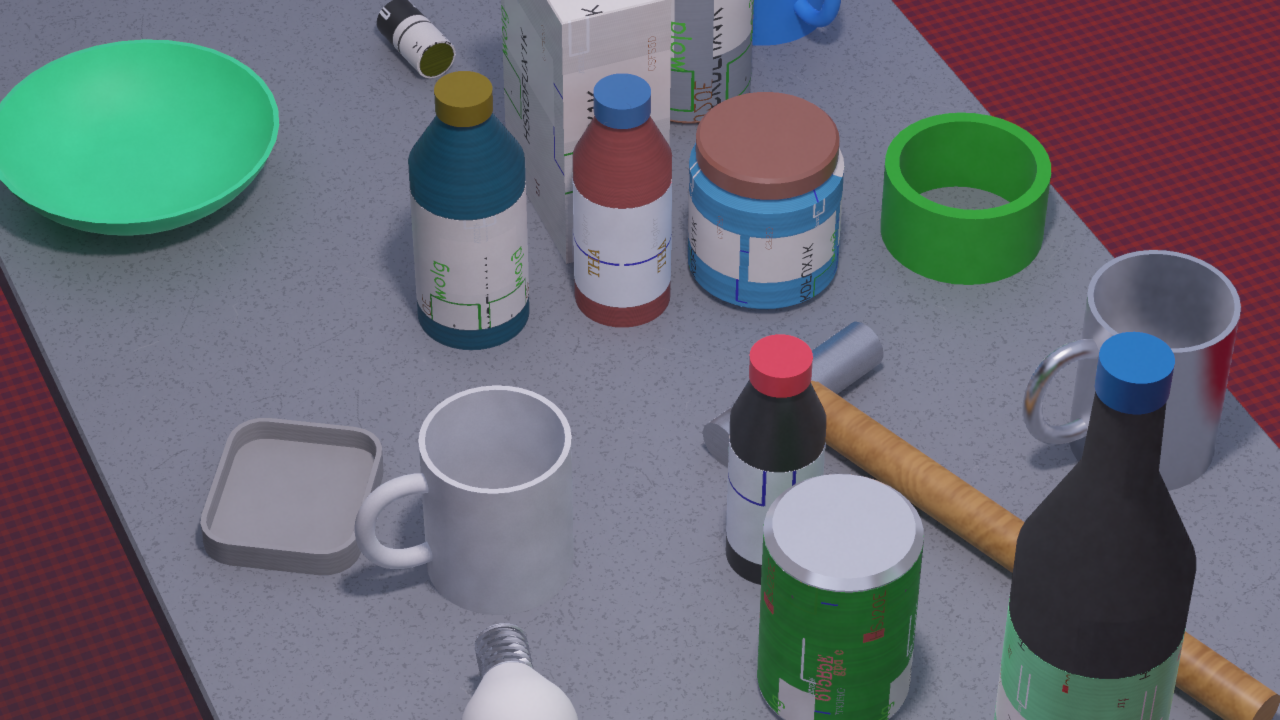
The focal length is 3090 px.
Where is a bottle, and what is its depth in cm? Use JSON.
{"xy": [1103, 563], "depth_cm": 127.1}
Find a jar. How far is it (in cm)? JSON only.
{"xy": [765, 200], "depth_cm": 163.7}
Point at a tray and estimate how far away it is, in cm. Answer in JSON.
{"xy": [290, 496], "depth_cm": 158.4}
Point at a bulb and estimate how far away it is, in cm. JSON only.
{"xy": [513, 681], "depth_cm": 142.8}
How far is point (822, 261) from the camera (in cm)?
167.9
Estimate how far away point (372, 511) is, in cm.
149.1
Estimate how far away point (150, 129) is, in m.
1.80
